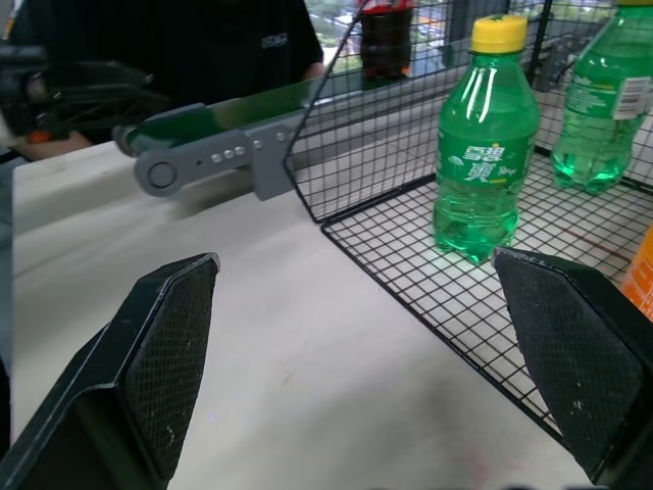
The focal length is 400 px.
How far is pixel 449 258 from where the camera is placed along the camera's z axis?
0.308 m

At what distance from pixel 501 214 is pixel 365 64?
25.2 cm

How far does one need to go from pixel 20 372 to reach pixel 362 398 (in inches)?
8.43

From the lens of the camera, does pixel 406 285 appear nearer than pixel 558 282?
No

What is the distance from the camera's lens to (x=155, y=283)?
7.5 centimetres

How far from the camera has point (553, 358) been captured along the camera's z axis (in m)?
0.077

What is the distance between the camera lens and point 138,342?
6.1cm

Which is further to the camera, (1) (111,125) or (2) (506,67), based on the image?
(1) (111,125)

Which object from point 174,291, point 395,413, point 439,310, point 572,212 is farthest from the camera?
point 572,212

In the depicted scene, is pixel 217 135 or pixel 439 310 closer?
pixel 439 310

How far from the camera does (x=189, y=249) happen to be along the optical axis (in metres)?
0.344

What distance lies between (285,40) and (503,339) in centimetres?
72.2

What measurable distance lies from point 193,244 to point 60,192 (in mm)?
226

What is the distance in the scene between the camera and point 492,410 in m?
0.208

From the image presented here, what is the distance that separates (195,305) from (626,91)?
36.0 centimetres

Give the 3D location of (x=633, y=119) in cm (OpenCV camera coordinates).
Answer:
(24.7, -9.9, 31.7)

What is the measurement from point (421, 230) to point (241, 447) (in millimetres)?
220

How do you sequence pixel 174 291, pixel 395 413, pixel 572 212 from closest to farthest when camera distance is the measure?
pixel 174 291 → pixel 395 413 → pixel 572 212

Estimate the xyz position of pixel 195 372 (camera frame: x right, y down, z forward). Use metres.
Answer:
(-0.026, 0.027, 0.083)

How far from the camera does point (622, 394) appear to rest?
6.0 cm

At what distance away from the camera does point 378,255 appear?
0.319 m

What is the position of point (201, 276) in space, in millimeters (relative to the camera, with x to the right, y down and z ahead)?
(-27, 7, 89)

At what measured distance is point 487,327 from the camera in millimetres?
251
